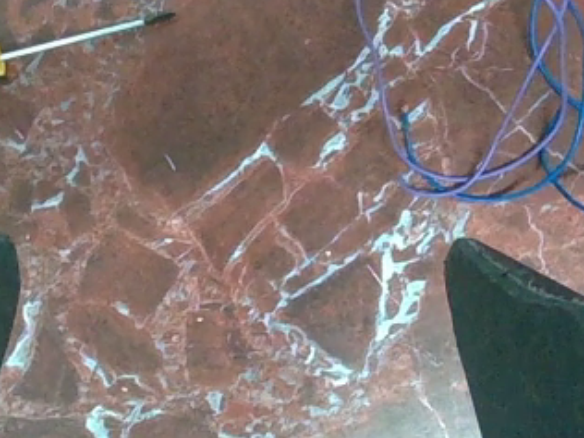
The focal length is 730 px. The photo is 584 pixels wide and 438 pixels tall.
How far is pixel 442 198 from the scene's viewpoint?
295mm

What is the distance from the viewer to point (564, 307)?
0.346 ft

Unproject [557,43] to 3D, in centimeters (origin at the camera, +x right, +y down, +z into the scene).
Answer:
(10.6, -7.1, 29.5)

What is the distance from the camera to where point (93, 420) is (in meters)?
0.29

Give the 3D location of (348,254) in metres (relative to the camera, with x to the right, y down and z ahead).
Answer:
(0.022, 0.014, 0.295)

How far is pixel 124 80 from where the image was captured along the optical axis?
295mm

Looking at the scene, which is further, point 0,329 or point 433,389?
point 433,389

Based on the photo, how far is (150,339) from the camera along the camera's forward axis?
0.968ft

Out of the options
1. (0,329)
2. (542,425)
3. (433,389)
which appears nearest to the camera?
(542,425)

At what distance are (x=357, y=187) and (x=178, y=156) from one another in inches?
2.92

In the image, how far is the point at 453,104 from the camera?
0.967 feet

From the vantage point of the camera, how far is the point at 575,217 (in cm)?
29.4

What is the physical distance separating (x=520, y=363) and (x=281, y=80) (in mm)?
198

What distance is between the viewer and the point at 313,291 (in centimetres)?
29.5

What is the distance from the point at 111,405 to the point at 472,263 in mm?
200

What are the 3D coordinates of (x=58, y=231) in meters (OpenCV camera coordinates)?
(-0.097, 0.005, 0.296)

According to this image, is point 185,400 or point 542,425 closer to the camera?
point 542,425

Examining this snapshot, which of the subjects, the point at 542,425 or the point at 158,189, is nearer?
the point at 542,425

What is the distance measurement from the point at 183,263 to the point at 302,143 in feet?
0.23

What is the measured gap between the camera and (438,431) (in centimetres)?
29.4

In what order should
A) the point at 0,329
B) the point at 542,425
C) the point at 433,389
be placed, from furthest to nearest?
the point at 433,389, the point at 0,329, the point at 542,425

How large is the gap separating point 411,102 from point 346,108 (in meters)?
0.03

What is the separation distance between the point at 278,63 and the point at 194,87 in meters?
0.04
